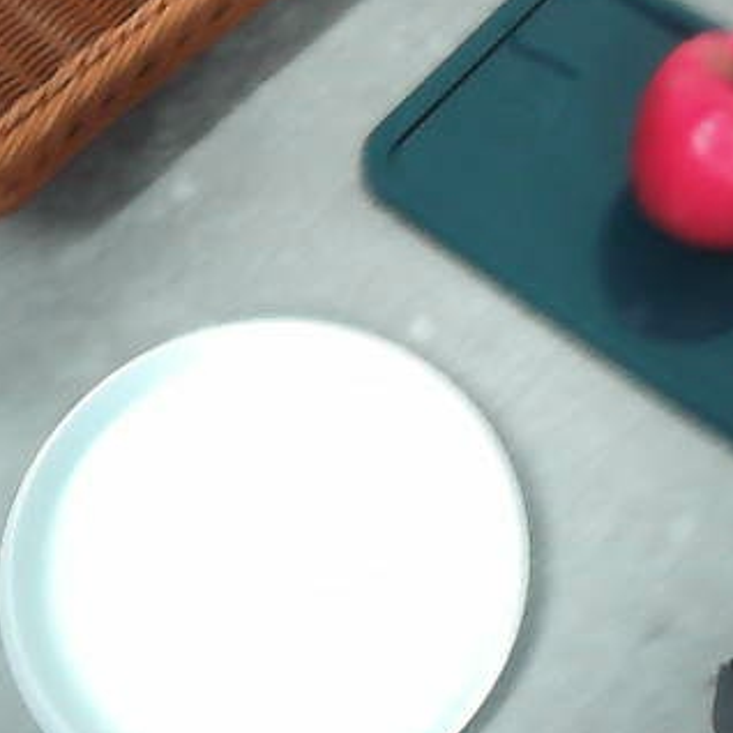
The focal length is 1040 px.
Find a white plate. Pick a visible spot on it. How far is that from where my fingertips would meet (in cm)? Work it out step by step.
Where the fingertips would meet: at (339, 696), depth ≈ 12.3 cm
White plate: at (263, 552), depth ≈ 38.6 cm
Forward = object depth − fingertip depth = 38.6 − 12.3 = 26.3 cm
Right of the fingertips ≈ -2.6 cm
Down from the fingertips ≈ 1.0 cm
Distance = √(forward² + right² + down²) = √(26.3² + (-2.6)² + 1.0²) = 26.4 cm
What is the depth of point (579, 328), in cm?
40.6
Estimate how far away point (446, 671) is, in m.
0.362
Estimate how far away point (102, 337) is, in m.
0.430
